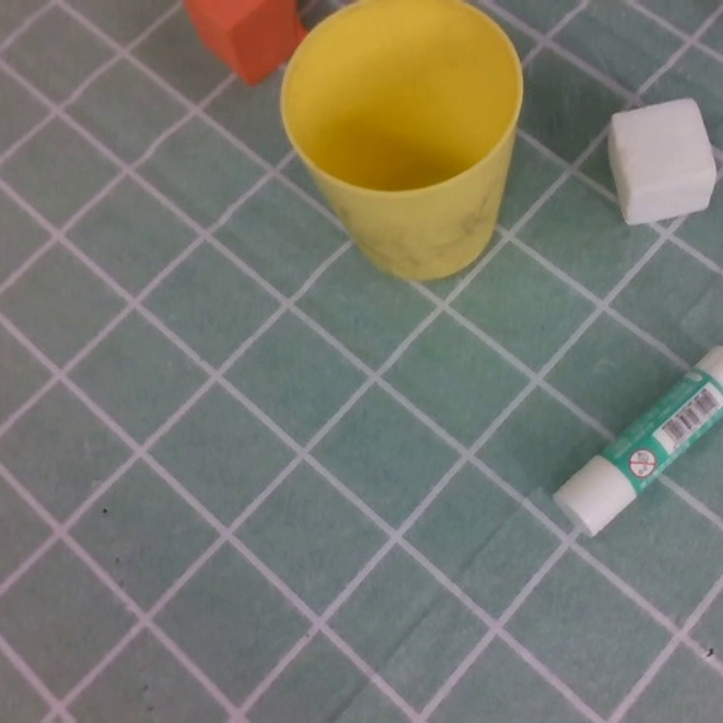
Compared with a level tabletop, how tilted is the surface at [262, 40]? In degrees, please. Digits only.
88
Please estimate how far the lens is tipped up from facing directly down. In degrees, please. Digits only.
23
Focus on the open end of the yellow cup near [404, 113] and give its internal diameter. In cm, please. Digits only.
7.3
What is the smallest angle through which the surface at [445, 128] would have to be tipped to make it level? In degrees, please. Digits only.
82
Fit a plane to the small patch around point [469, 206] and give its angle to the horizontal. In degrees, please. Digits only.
83
